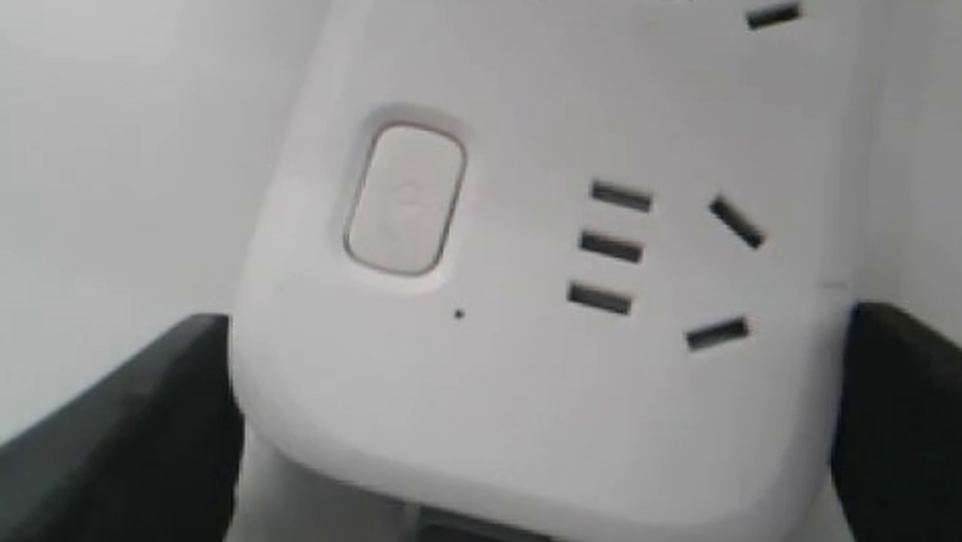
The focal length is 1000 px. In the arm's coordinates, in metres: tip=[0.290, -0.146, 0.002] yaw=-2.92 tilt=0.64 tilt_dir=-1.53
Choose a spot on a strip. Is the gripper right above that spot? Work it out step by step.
Strip: pixel (554, 119)
Spot straight below the gripper: (543, 423)
Error right in the image: about -0.001 m
Error up in the image: about 0.033 m
Image right, in the arm's axes = (cos(yaw), sin(yaw)) = (cos(-2.92), sin(-2.92)) = (-0.976, -0.220)
Image up, in the arm's axes = (-sin(yaw), cos(yaw)) = (0.220, -0.976)
Move = error right * image right + error up * image up = -0.001 * (-0.976, -0.220) + 0.033 * (0.220, -0.976) = (0.008, -0.032) m
Goal = tip + move = (0.290, -0.146) + (0.008, -0.032) = (0.298, -0.178) m
Length of the move = sqrt(0.008^2 + (-0.032)^2) = 0.033 m
Lined up (within 0.02 m)? 0.033 >= 0.02, so no
